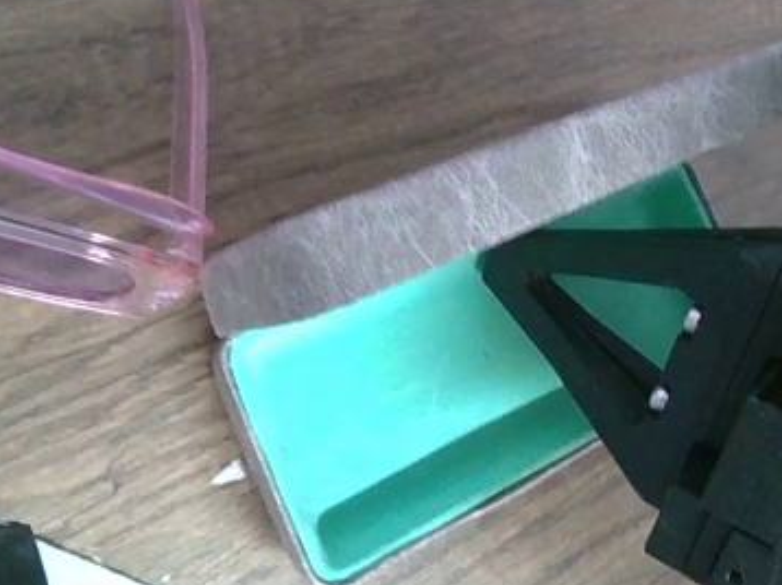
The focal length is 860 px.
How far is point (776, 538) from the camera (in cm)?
16.1
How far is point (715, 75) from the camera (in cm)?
17.6
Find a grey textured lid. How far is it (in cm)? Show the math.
Pixel: (322, 260)
Opposite edges: (507, 138), (540, 224)
Size in pixels = √((540 - 507)² + (224 - 138)²) = 92 px
Physical size ≈ 1.7 cm
Depth = focal length × physical size / size in pixels = 860 × 1.7 / 92 = 15.9 cm
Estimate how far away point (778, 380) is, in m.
0.18
